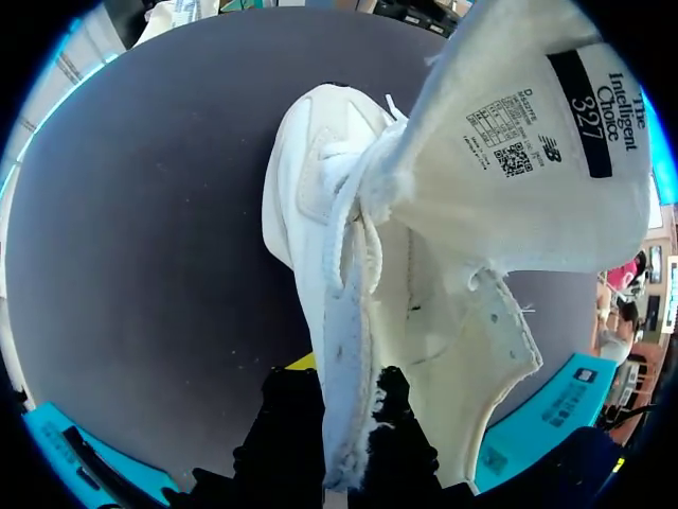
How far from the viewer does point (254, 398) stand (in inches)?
5.56

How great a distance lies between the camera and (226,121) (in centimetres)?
14.8

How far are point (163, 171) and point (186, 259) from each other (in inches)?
3.23

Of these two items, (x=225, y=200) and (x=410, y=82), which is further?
(x=410, y=82)

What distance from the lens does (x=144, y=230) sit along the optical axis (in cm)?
13.1

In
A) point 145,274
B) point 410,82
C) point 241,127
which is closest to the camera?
point 145,274

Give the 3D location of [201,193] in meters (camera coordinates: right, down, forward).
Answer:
(-0.102, -0.050, 0.143)

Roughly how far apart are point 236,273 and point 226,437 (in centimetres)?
14.9

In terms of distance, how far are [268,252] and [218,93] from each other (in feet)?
0.543

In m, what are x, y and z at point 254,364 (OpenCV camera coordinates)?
(-0.060, 0.076, 0.144)

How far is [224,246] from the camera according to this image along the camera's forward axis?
0.474ft

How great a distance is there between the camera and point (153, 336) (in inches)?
5.03

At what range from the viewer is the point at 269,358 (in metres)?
0.146

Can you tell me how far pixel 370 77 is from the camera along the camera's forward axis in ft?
0.577

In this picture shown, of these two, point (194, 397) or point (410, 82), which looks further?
point (410, 82)

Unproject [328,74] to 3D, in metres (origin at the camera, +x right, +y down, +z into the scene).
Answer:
(-0.008, -0.185, 0.168)

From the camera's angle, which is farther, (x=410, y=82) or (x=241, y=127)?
(x=410, y=82)

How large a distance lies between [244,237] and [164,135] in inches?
5.33

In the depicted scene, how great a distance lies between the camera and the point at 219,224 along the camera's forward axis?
145 mm

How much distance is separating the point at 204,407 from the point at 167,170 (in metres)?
0.200

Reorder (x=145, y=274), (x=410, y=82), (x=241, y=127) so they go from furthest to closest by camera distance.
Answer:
(x=410, y=82)
(x=241, y=127)
(x=145, y=274)

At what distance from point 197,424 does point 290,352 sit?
12.1cm

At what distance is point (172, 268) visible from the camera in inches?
5.33
